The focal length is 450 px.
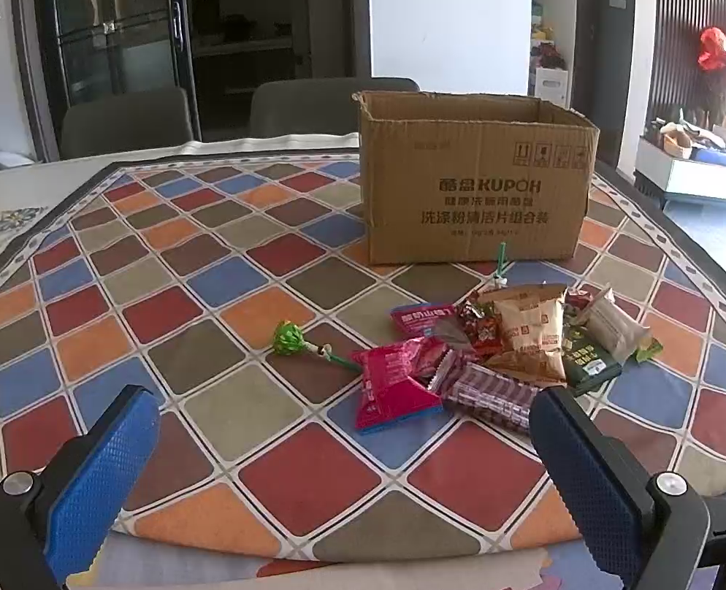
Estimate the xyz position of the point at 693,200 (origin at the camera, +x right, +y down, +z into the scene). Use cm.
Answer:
(193.1, -50.3, 204.9)

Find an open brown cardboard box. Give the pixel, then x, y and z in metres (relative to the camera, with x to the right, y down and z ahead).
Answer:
(474,177), at (0.104, -0.107, 0.396)

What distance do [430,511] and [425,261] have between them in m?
0.268

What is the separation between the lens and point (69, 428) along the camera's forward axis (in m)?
0.274

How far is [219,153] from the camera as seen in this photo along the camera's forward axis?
801 millimetres

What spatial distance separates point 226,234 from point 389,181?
0.226 m

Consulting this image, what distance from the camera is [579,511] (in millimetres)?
80

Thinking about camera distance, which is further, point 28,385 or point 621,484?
point 28,385

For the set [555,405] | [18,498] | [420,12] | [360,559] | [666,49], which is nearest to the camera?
[18,498]

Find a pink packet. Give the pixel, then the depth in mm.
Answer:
(392,382), 288 mm

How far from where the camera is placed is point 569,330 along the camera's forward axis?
1.152 ft

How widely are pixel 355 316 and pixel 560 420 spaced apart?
0.302m

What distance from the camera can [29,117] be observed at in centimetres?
150.3

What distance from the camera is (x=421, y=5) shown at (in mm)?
1315

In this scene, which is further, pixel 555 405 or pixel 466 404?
pixel 466 404

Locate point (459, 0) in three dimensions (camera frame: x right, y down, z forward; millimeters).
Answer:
(354, -1023, 1302)

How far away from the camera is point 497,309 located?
332mm

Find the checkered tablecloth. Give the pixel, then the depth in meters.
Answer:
(217, 290), 0.424 meters

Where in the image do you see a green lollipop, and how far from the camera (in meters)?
[288, 337], 0.339 meters

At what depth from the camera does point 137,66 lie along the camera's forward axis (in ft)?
5.012

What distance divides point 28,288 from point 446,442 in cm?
48.1

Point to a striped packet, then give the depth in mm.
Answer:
[491, 396], 295 mm
